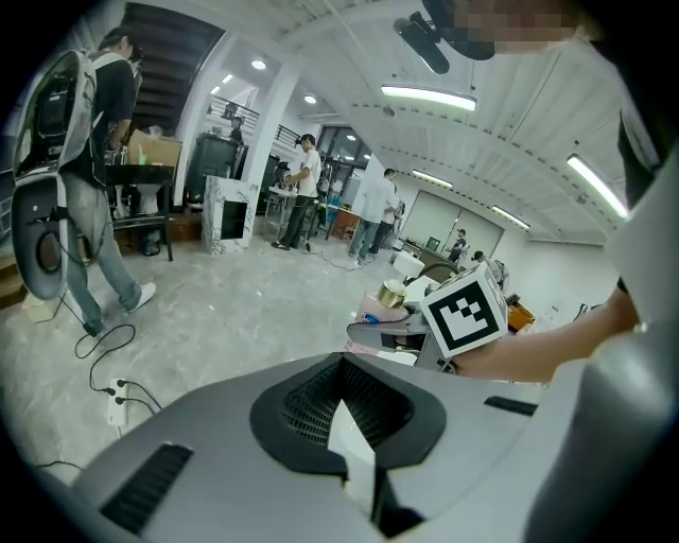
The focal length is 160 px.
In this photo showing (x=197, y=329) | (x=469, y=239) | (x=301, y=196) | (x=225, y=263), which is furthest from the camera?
(x=469, y=239)

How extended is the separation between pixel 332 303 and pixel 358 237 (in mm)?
1800

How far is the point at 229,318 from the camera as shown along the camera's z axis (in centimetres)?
91.4

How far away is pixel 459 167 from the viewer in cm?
279.5

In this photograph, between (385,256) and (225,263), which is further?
(385,256)

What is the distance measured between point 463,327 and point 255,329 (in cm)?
109.0

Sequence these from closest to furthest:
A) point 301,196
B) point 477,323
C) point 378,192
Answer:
point 477,323, point 301,196, point 378,192

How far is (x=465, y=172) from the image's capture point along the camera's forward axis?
2.879 meters

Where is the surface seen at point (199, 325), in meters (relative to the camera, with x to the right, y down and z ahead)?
(-0.843, 0.318, 0.768)

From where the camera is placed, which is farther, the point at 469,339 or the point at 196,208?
the point at 196,208

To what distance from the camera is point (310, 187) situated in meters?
1.904

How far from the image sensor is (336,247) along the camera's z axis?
10.752 feet

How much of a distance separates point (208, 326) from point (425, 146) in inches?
178.12

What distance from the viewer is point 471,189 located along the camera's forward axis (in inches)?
135.69

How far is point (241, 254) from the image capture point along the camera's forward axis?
168.9 cm

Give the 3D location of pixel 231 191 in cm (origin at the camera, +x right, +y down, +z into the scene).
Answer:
(-107.1, -81.5, 132.7)

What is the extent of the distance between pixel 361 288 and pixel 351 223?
271.1 centimetres

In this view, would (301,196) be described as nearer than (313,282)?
No

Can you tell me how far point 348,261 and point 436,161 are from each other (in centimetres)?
338.7

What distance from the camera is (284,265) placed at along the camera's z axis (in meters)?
1.818

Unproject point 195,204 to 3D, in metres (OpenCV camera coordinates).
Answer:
(-1.814, -0.871, 1.537)

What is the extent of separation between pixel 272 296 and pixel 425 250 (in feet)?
6.326

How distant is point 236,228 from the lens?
1.574m
